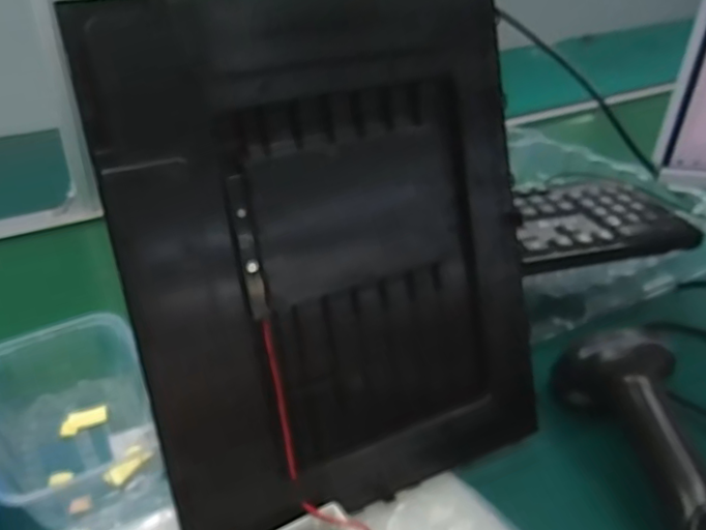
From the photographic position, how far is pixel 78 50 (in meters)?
0.26

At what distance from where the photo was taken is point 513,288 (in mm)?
410

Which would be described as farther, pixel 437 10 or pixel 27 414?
pixel 27 414

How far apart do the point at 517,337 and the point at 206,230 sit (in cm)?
21.8

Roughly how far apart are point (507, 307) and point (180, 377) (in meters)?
0.21

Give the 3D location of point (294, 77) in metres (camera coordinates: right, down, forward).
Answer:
(-0.030, -0.096, 0.318)

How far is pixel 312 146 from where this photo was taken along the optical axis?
13.02 inches

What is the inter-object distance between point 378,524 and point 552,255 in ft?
0.86

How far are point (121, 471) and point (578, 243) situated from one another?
0.38 meters

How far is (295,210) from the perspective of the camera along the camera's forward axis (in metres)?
0.33

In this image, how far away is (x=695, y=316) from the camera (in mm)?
606

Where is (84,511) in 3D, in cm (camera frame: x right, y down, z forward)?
(-16.5, 15.1, 36.6)

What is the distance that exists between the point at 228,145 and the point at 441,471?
0.797ft

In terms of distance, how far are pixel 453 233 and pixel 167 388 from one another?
190 mm

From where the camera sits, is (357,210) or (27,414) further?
(27,414)

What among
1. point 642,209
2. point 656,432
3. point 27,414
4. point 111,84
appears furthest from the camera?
point 642,209

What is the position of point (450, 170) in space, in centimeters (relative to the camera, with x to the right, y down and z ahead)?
(5.7, -5.6, 37.5)

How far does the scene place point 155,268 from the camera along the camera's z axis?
28.9 centimetres

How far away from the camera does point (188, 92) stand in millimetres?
286

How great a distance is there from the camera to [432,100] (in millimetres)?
362

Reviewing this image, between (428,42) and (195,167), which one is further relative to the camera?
(428,42)

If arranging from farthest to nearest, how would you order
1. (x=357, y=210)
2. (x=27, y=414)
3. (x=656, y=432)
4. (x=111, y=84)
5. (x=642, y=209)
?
(x=642, y=209) > (x=27, y=414) > (x=656, y=432) > (x=357, y=210) > (x=111, y=84)

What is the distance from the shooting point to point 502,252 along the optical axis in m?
0.40
